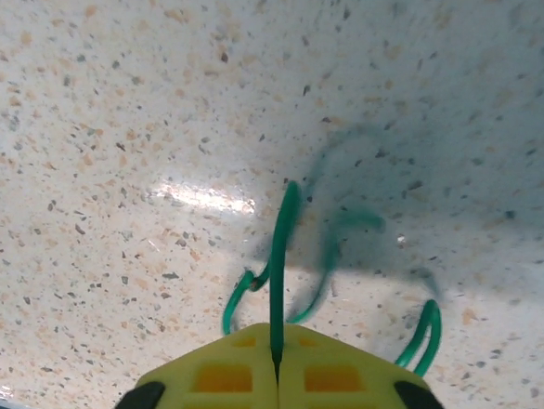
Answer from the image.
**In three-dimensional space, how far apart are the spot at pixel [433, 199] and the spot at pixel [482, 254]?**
Around 22 millimetres.

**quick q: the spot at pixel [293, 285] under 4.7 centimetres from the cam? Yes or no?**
no

